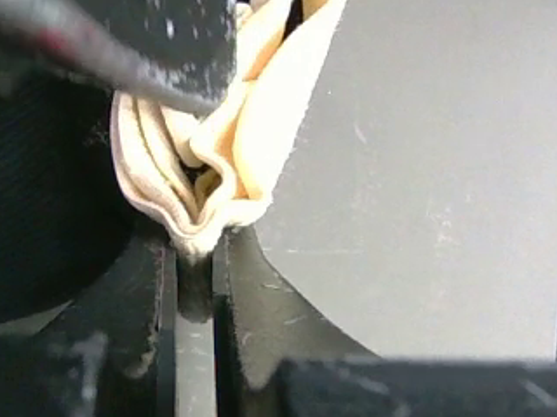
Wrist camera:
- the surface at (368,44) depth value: 19.2 cm
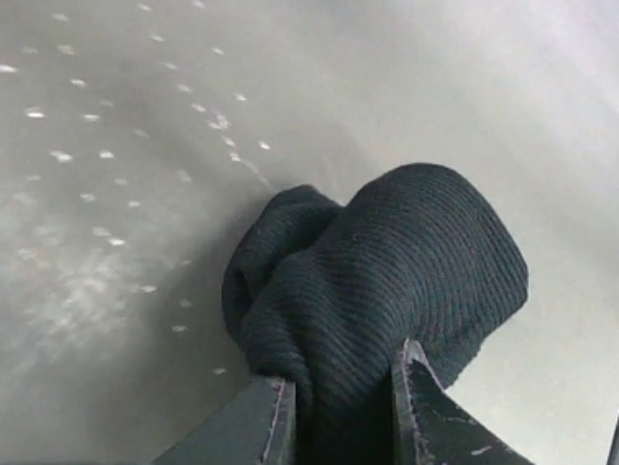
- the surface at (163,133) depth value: 17.9 cm
